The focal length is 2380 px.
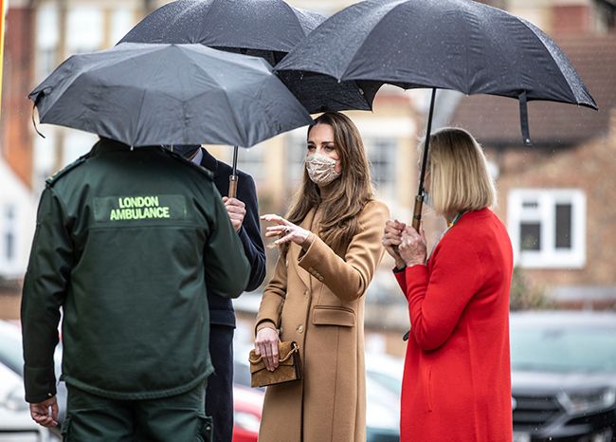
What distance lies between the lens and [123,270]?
796cm

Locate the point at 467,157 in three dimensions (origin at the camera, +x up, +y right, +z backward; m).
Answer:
(0.24, 0.60, -8.91)

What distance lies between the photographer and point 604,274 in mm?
48406

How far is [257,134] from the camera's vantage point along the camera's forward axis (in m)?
8.40

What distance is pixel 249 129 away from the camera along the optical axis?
841cm

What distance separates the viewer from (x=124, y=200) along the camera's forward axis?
8039 mm

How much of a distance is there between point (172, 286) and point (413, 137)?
4699 centimetres

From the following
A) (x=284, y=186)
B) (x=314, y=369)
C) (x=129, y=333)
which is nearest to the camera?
(x=129, y=333)

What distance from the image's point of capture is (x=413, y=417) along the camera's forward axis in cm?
894

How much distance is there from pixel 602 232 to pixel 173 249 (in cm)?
4141

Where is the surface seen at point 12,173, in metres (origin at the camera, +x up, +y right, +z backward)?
(1.14, -7.02, -56.66)

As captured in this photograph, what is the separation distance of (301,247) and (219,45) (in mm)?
1578

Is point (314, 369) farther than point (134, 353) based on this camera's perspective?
Yes

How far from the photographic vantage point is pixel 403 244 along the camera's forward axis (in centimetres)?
927

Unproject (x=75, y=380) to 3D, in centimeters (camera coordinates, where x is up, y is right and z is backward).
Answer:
(-54, -79, -806)

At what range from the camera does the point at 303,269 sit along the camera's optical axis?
1005 centimetres

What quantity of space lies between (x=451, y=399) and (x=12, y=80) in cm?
4862

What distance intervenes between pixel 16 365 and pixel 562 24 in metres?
37.9

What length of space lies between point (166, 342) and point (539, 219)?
41.9m

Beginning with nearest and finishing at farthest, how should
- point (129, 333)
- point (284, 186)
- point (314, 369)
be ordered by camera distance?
point (129, 333)
point (314, 369)
point (284, 186)

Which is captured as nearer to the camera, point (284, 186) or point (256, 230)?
point (256, 230)

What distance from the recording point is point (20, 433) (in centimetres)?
1567
